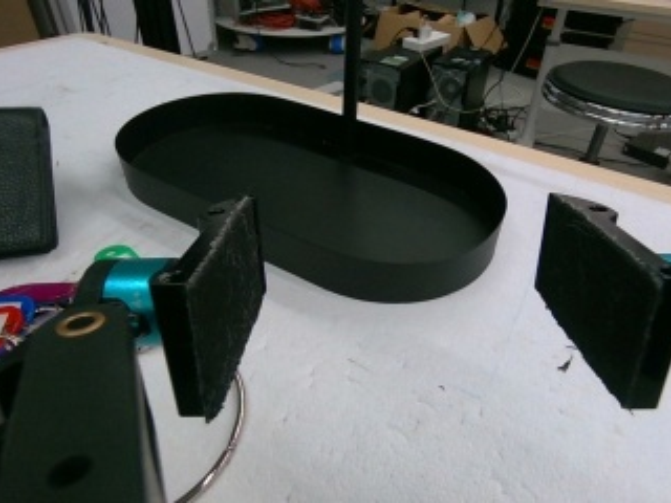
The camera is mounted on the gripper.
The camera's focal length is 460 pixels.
Looking at this photo, is point x=227, y=47 or point x=208, y=256 farther from where the picture was taken? Point x=227, y=47
Give me the range from the camera to point x=451, y=166. In centimeters, please. No need to be exact. About 34cm
For this image, determine the depth of point x=382, y=135. In centimeters, please. No need to be exact. About 36cm
Would you say point x=300, y=290 sits under 20cm away from the camera? Nope
the depth at point x=416, y=154? In centimeters, please. No need to be exact. About 35cm
what is distance of point x=424, y=214 to the camera
In centimeters, please. No need to be exact. About 32cm
